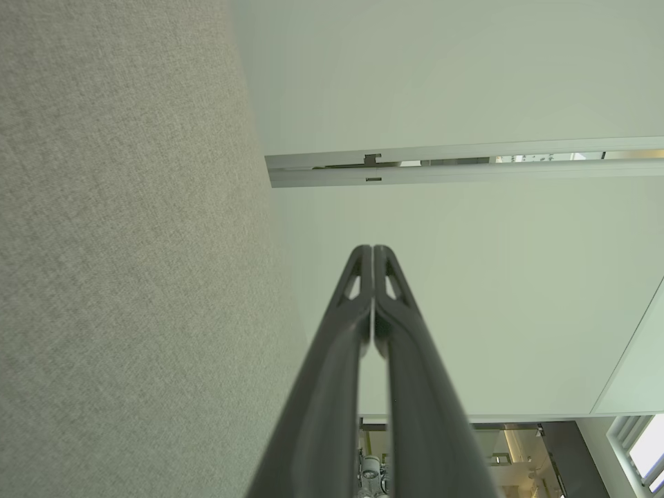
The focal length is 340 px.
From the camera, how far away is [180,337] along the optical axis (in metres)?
0.235

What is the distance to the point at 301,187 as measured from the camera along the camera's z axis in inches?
30.30

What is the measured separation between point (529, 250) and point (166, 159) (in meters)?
0.815

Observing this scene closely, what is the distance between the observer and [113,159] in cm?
18.3

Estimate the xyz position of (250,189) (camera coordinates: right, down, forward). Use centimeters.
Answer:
(-8.3, -6.2, 35.5)

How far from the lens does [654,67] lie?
540 mm

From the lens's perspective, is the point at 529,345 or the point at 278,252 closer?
the point at 278,252

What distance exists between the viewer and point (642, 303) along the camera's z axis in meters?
0.829

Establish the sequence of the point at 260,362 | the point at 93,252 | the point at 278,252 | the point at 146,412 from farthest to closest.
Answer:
1. the point at 278,252
2. the point at 260,362
3. the point at 146,412
4. the point at 93,252

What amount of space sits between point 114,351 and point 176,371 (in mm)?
55

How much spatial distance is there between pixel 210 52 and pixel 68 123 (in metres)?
0.167

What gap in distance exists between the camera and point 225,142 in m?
0.305

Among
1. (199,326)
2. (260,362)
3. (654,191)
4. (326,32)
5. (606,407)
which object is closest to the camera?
(199,326)

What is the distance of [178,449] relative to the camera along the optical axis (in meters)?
0.231

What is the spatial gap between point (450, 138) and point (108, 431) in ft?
2.235

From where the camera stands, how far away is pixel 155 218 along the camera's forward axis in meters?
0.214

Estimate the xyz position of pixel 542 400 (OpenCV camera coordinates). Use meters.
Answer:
(0.715, 0.515, 1.092)

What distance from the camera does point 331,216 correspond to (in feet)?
2.628

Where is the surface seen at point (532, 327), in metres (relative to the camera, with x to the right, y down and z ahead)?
(0.570, 0.224, 0.919)

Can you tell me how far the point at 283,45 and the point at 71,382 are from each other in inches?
24.76

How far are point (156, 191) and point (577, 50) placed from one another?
716mm

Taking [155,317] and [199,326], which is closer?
[155,317]
